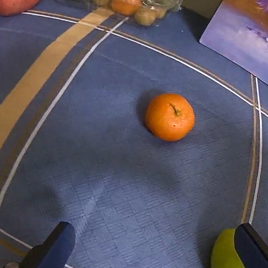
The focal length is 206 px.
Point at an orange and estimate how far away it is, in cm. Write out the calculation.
Pixel: (170, 116)
Endpoints: (148, 106), (192, 128)
Size in the image = sqrt((192 - 148)^2 + (128 - 106)^2) = 49 px
Real size ≈ 3.9 cm
Distance = focal length * real size / size in the image = 206 * 3.9 / 49 = 16.4 cm
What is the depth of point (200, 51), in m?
0.23
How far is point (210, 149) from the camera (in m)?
0.18
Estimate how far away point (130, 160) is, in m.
0.16
